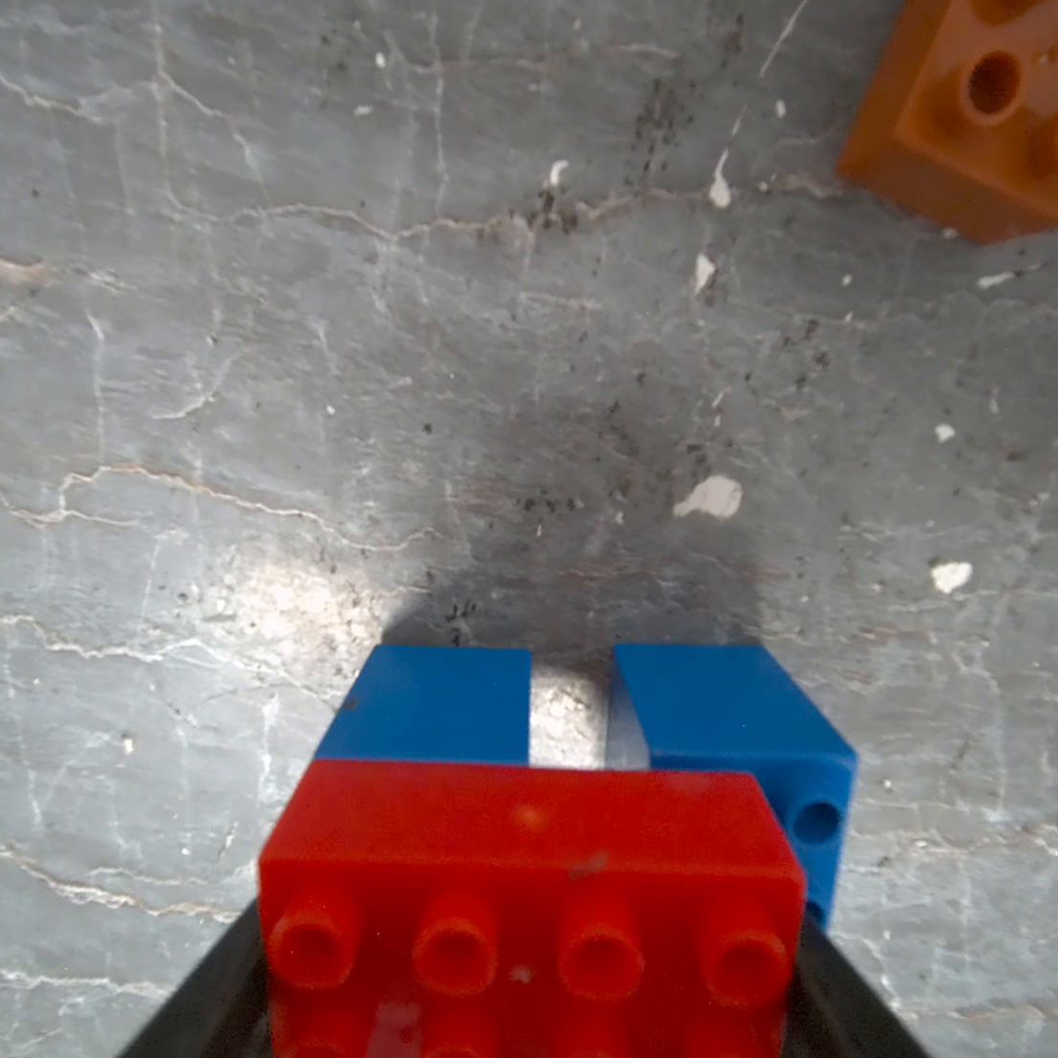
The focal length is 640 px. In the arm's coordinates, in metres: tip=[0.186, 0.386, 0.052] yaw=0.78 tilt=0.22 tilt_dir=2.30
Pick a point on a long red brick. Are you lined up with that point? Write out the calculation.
Long red brick: pixel (529, 865)
Where the gripper would land: (535, 911)
Offset right in the picture ≈ -0.002 m
Offset up in the picture ≈ 0.025 m
Picture right, in the arm's axes = (cos(yaw), sin(yaw)) = (cos(0.78), sin(0.78)) = (0.711, 0.703)
Picture up, in the arm's axes = (-sin(yaw), cos(yaw)) = (-0.703, 0.711)
Move = offset right × picture right + offset up × picture up = -0.002 × (0.711, 0.703) + 0.025 × (-0.703, 0.711) = (-0.019, 0.016) m
Target = tip + move = (0.186, 0.386) + (-0.019, 0.016) = (0.167, 0.402) m
Length of the move = √((-0.019)² + 0.016²) = 0.025 m
Lined up (within 0.02 m)? 0.025 ≥ 0.02, so no
